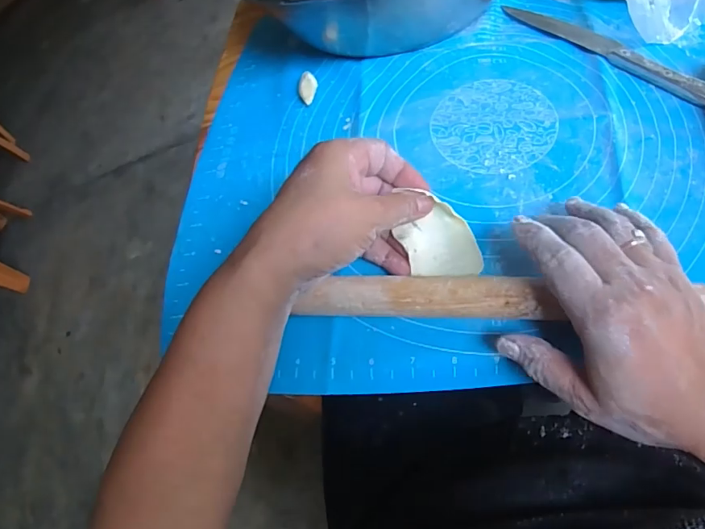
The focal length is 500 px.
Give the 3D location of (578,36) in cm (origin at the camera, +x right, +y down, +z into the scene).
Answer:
(17.8, -20.3, 36.3)

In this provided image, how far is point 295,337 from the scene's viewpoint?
32.2 cm

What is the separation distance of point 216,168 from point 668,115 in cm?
36.8

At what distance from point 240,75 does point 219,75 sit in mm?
32

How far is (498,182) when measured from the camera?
1.072 feet

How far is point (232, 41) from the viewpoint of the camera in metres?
0.506

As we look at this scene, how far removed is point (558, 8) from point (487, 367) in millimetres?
342

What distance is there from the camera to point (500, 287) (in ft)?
0.874

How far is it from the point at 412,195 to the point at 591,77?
19.0 centimetres

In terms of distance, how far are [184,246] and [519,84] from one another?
29.4cm

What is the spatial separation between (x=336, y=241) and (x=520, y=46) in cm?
25.3

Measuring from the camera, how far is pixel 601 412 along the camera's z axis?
21.1 centimetres

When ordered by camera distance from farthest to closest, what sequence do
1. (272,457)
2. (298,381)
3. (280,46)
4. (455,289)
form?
1. (272,457)
2. (280,46)
3. (298,381)
4. (455,289)

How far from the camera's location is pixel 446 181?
340 millimetres

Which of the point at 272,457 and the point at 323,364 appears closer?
the point at 323,364

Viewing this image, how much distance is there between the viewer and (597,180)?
0.306 meters

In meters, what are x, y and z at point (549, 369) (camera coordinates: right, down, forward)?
(0.099, 0.053, 0.233)

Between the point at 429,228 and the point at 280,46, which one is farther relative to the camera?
the point at 280,46

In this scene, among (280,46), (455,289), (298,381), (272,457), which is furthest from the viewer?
(272,457)

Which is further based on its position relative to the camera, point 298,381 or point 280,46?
point 280,46

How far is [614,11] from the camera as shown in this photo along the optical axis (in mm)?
373

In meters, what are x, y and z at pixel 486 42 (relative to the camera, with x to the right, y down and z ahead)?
(0.104, -0.193, 0.387)

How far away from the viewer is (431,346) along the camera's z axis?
29.1 centimetres
